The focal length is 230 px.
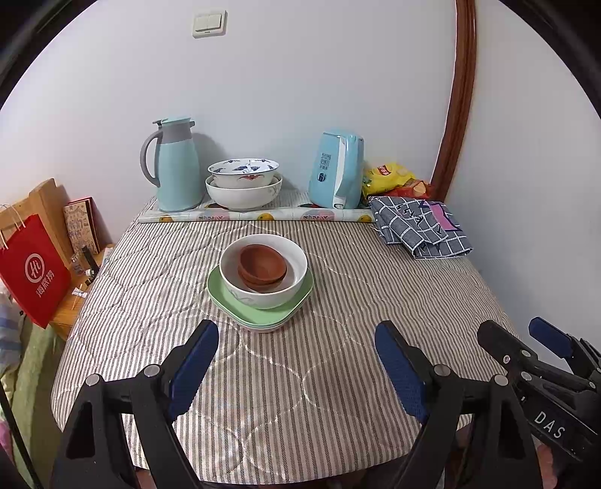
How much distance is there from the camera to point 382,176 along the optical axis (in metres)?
0.626

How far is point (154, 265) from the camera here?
0.394 m

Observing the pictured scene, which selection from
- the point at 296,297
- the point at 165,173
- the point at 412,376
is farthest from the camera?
the point at 165,173

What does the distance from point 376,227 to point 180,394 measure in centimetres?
57.8

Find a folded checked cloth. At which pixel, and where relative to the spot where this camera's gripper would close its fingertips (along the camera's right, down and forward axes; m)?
(420,225), offset (0.318, -0.128, 0.399)

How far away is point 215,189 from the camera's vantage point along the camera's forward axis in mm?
485

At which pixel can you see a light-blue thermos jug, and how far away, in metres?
[174, 165], 0.470 metres

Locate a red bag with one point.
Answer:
(33, 271)

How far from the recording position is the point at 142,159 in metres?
0.415

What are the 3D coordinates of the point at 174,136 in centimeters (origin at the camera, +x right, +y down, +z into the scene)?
(-29.3, -29.8, 43.6)

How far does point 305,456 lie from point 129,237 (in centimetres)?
56.5

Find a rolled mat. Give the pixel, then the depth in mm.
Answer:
(255, 216), 526 mm

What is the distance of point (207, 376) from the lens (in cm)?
25.5

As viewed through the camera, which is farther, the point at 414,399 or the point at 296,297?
the point at 296,297

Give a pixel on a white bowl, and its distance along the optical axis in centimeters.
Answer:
(262, 296), 27.9 centimeters

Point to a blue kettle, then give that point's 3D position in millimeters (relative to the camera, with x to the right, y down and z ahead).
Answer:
[338, 174], at (101, -213, 532)

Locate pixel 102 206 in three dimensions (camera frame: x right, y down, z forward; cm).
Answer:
(-71.0, -20.1, 60.1)

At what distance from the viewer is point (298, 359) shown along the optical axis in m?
0.291

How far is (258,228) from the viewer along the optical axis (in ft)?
1.682

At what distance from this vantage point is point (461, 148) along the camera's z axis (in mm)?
593

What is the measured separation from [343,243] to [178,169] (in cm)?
43.3

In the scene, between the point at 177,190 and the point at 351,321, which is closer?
the point at 351,321

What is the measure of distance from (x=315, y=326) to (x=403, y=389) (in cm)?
26.1
